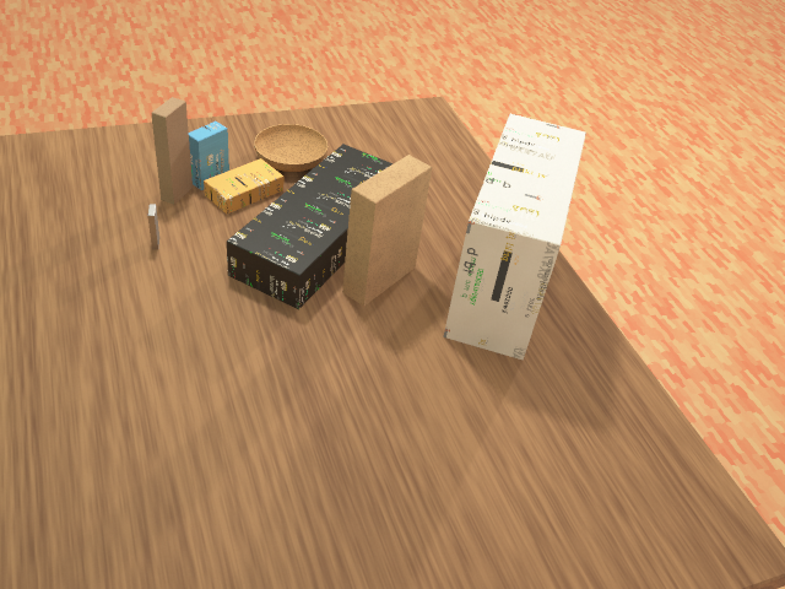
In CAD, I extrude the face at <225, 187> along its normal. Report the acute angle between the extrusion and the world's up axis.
Approx. 1 degree.
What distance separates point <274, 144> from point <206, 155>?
Approx. 0.136 m.
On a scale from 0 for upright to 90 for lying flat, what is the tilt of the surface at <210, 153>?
Approx. 0 degrees.
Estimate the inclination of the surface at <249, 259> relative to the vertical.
Approx. 1 degree.
